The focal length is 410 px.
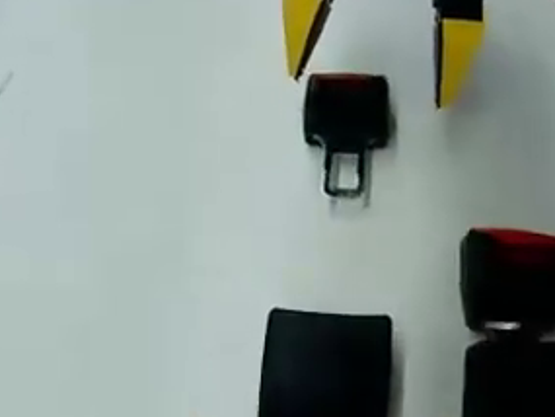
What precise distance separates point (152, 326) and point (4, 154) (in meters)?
0.21

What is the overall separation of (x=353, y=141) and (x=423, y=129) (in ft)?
0.17

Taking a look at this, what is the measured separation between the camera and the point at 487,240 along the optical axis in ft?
0.54

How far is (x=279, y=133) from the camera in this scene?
0.25 metres

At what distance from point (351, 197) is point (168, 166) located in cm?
11.1

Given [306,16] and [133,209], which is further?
[133,209]

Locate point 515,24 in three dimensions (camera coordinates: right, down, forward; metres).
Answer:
(0.205, -0.166, 0.294)

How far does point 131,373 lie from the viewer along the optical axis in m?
0.18

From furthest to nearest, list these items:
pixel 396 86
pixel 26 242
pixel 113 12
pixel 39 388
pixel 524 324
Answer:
pixel 113 12 > pixel 396 86 > pixel 26 242 > pixel 39 388 > pixel 524 324

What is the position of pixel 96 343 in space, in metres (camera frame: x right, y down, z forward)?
(-0.094, 0.068, 0.190)

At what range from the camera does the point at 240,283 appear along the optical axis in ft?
0.65

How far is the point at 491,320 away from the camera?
0.15 metres

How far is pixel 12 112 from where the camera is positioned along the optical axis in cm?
31.3

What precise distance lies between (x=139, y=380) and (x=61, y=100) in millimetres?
244

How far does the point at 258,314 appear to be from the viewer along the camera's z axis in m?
0.19

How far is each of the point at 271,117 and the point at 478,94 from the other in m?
0.14

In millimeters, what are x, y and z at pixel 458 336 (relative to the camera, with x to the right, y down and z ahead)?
(83, 58, 170)

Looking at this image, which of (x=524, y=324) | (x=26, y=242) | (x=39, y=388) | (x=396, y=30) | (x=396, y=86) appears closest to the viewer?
(x=524, y=324)

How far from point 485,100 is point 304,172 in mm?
136

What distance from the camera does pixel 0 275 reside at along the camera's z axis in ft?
0.72

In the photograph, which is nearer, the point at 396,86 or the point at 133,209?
the point at 133,209

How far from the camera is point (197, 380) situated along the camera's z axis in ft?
0.57

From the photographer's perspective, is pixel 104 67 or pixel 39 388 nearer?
pixel 39 388
